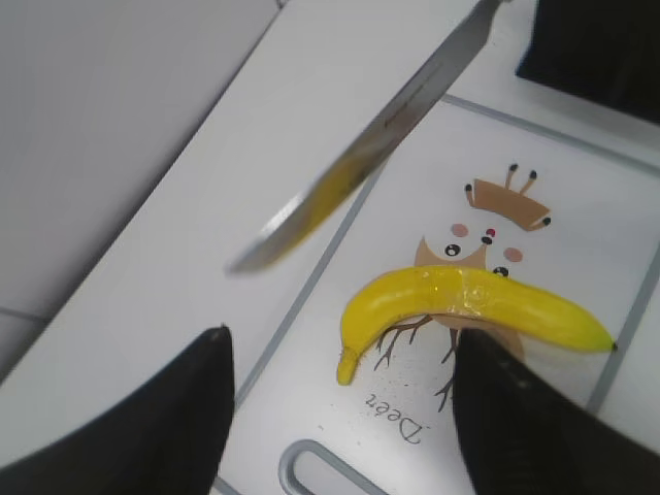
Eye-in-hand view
Which is farther from the spot the photo was taken from, pixel <161, 137> or pixel <396, 476>?
pixel <161, 137>
How much distance lies between pixel <47, 126> and pixel <396, 476>, point to point, in millimetres?
365
I need to know which is nearer the camera, pixel <491, 305> or pixel <157, 67>.
pixel <491, 305>
